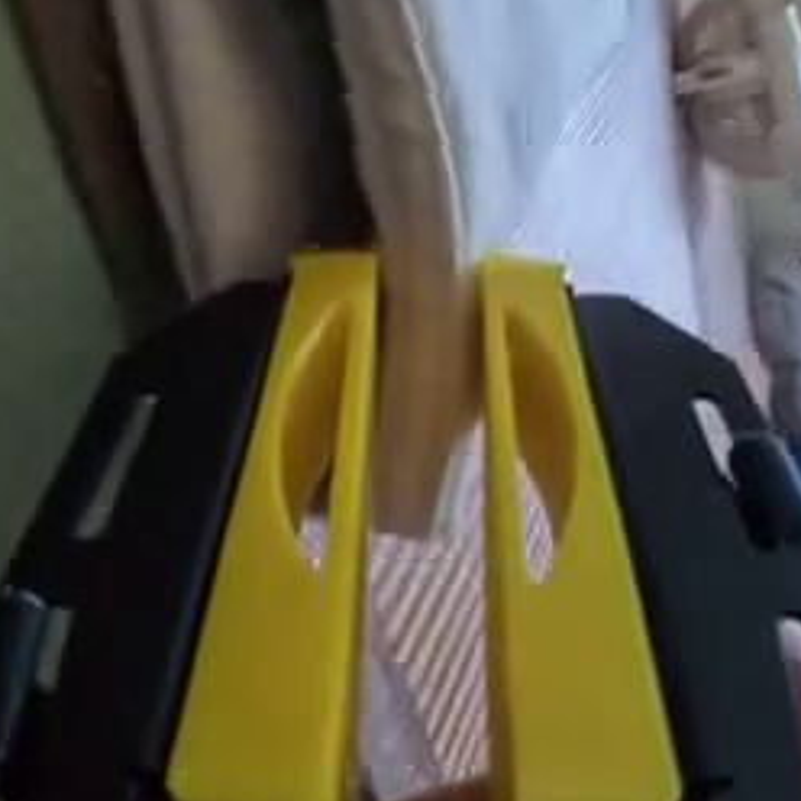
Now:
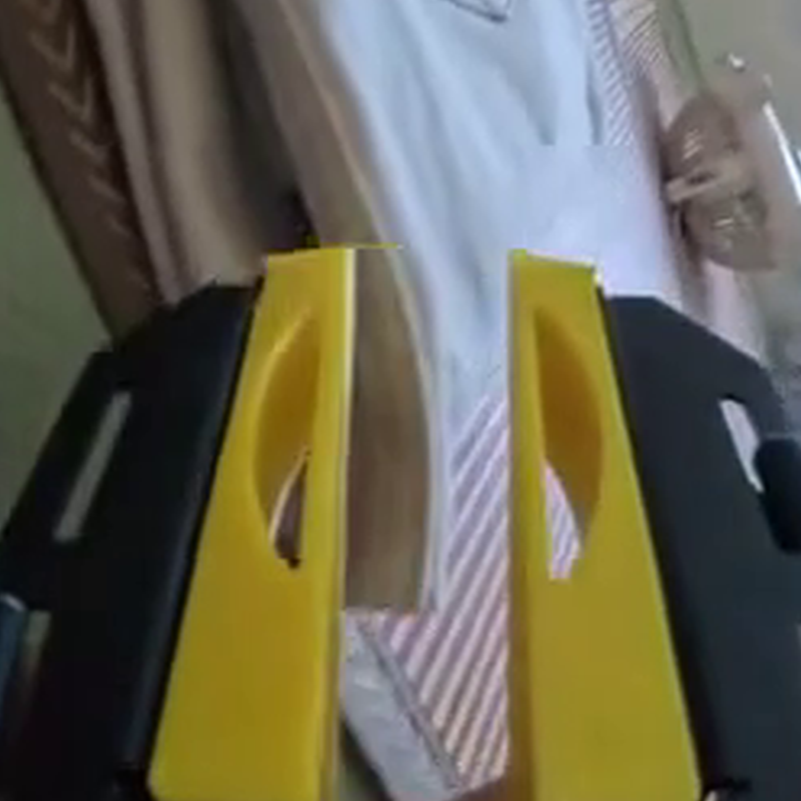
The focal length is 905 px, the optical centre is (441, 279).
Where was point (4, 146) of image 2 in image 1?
out of view
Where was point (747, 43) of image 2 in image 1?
out of view
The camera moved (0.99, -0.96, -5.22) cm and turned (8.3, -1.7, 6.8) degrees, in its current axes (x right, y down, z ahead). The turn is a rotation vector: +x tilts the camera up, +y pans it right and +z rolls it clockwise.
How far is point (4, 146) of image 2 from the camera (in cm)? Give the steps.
Same point in image 1: out of view, so can't triangulate
Estimated depth ≈ 24.5 cm
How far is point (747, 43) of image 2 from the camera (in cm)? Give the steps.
Same point in image 1: out of view, so can't triangulate
Estimated depth ≈ 229.8 cm
